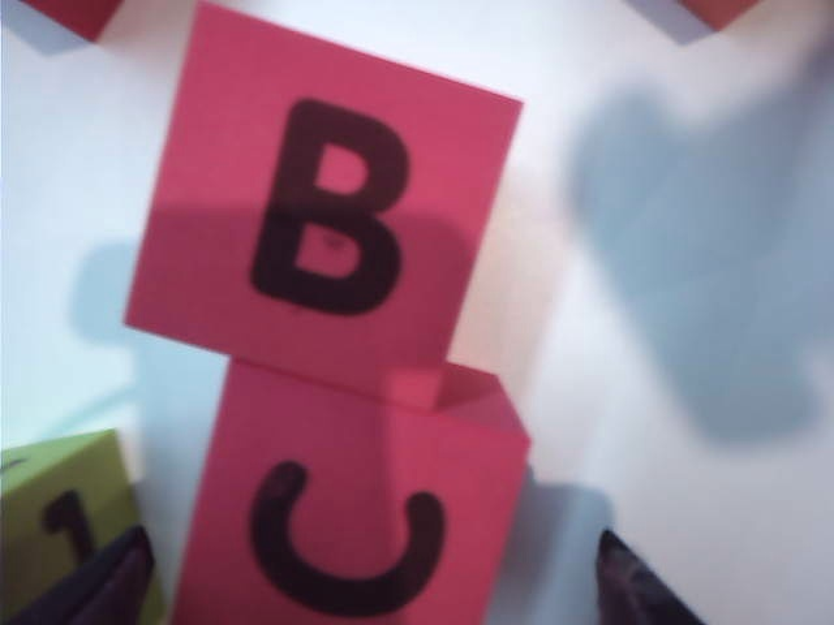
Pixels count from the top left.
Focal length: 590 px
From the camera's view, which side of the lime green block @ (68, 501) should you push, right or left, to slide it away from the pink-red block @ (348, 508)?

Right.

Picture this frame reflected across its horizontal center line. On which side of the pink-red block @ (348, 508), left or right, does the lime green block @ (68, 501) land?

Left.

